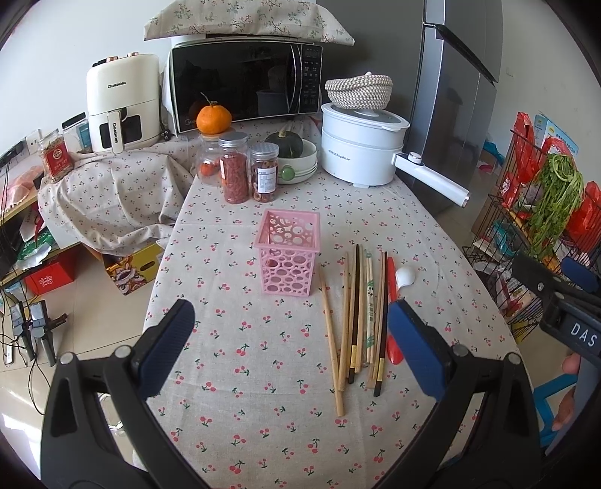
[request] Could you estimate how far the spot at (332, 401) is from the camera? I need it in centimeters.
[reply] 21.3
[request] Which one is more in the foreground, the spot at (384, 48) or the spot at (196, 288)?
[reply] spot at (196, 288)
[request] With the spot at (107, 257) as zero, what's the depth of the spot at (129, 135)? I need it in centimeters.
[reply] -8.9
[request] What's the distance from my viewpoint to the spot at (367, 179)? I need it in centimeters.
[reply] 54.5
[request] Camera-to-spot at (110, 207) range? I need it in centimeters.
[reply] 50.4
